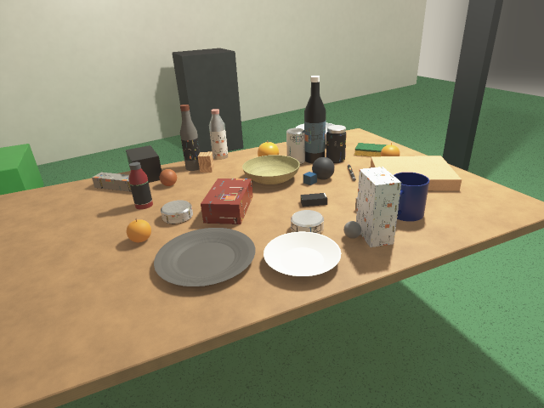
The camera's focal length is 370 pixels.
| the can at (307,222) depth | 93 cm |
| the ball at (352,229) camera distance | 89 cm |
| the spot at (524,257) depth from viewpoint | 179 cm |
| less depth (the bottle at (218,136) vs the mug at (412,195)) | the mug |
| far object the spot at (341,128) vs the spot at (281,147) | the spot at (281,147) |
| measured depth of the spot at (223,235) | 93 cm |
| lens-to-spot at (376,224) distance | 85 cm |
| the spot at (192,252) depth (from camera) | 89 cm |
